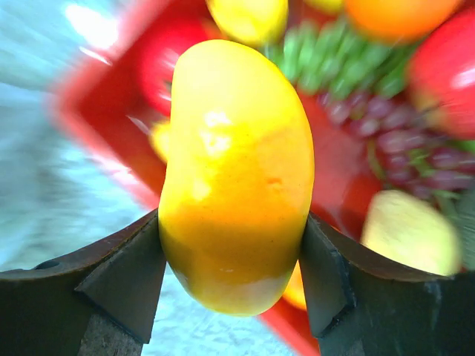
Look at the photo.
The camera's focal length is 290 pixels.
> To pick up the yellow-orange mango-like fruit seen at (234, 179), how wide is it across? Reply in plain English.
The width across the yellow-orange mango-like fruit seen at (234, 179) works out to 6 centimetres.
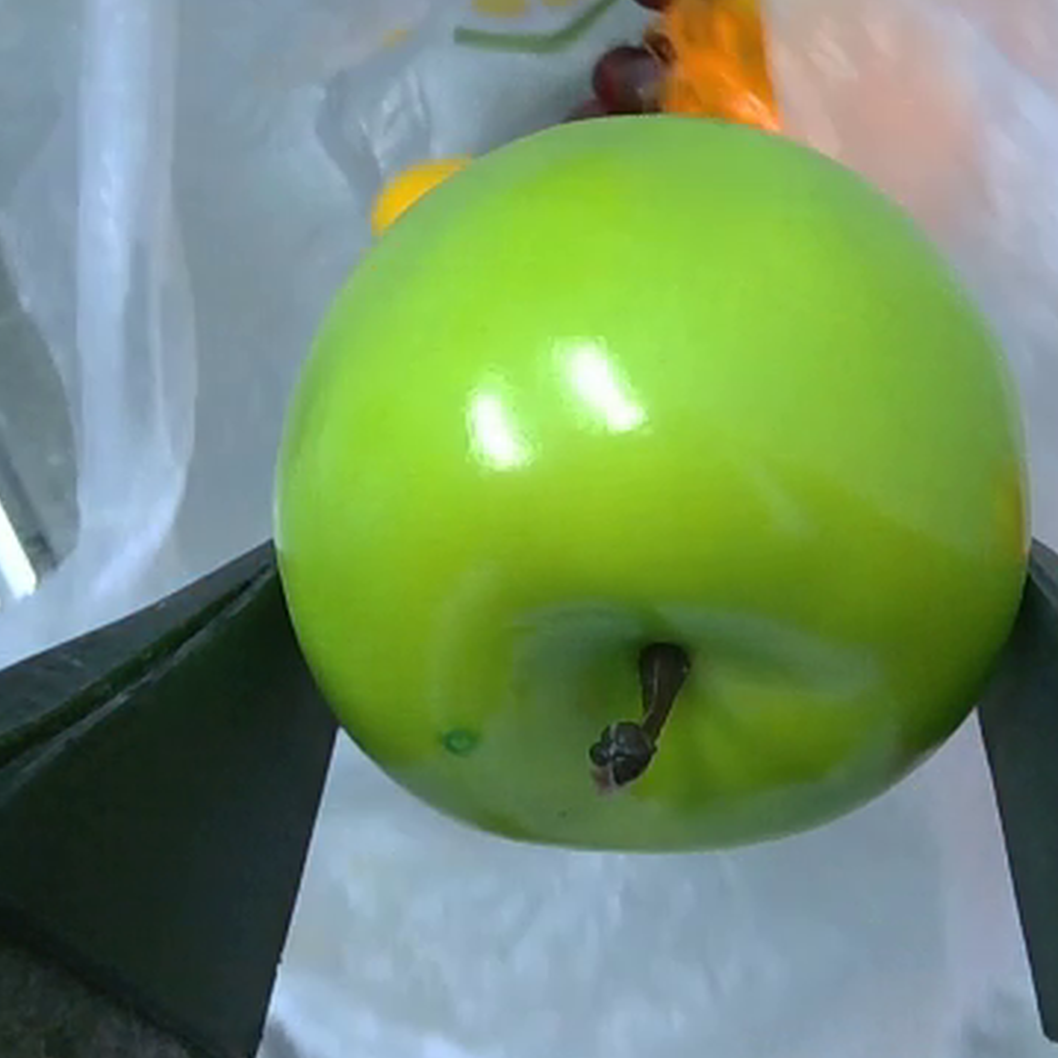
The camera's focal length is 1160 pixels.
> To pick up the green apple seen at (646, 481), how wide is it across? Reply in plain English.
The width across the green apple seen at (646, 481) works out to 7 centimetres.
